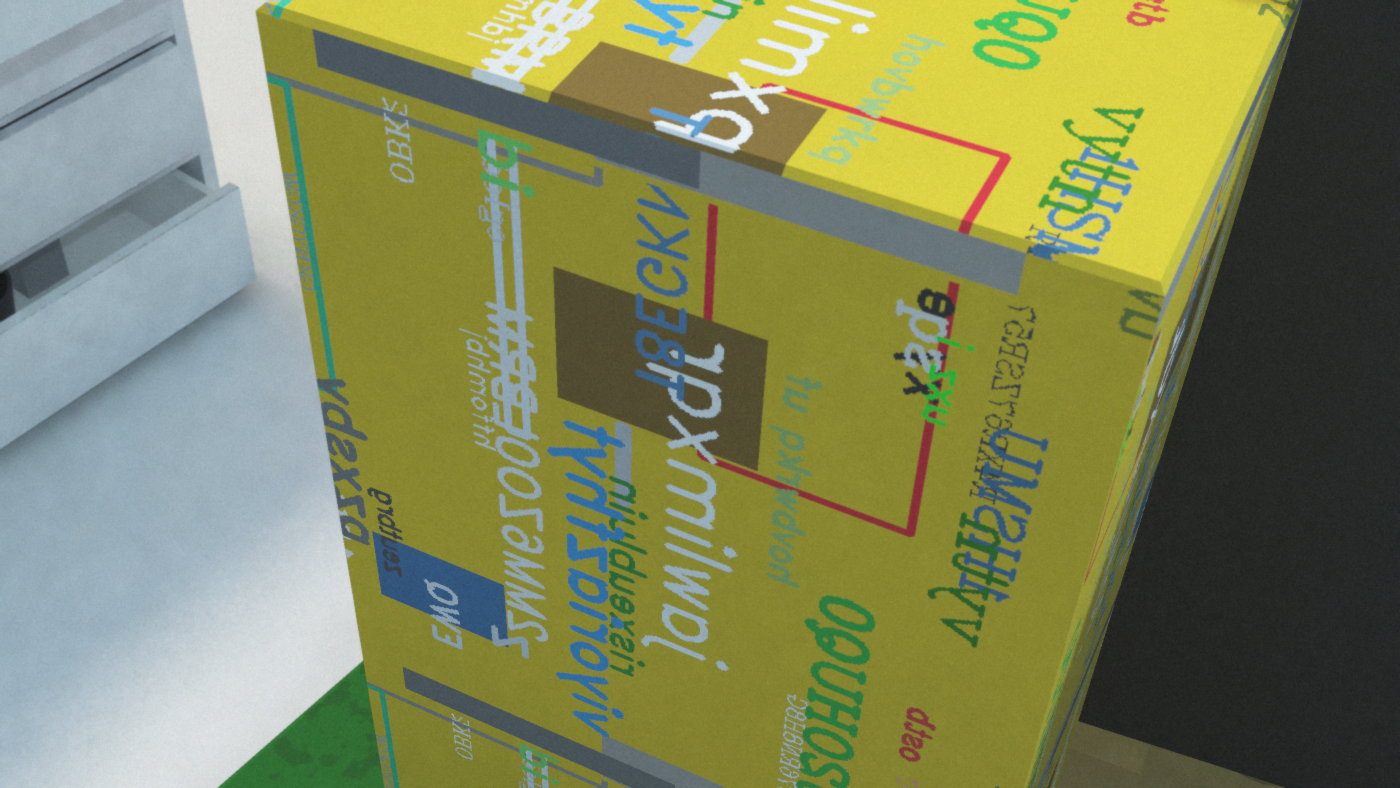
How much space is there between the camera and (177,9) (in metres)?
1.433

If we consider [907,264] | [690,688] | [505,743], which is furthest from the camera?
[505,743]

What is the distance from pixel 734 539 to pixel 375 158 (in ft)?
0.186

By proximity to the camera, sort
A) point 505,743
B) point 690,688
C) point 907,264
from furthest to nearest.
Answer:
1. point 505,743
2. point 690,688
3. point 907,264

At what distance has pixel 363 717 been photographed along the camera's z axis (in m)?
0.309

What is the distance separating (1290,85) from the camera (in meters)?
0.218

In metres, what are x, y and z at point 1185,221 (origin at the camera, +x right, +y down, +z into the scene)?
(0.043, -0.015, 0.153)

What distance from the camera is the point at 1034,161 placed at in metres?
0.159

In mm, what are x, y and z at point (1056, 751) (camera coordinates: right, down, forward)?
(50, 51, 246)

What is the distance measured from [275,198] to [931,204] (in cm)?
159.9

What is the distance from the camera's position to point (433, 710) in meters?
0.248

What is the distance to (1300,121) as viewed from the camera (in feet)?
0.725

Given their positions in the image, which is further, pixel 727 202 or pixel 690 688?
pixel 690 688

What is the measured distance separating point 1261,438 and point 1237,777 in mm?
79

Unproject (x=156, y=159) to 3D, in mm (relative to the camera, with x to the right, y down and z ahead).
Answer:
(-460, -198, 1473)

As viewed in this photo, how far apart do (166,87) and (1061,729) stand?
1.339m

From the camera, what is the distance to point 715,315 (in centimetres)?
17.2

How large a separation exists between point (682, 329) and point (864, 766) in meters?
0.065

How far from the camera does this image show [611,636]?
216mm

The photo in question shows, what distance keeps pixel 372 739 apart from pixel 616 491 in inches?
5.07

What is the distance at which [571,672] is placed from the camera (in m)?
0.226

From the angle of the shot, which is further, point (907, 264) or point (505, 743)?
point (505, 743)

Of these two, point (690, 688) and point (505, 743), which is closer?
point (690, 688)
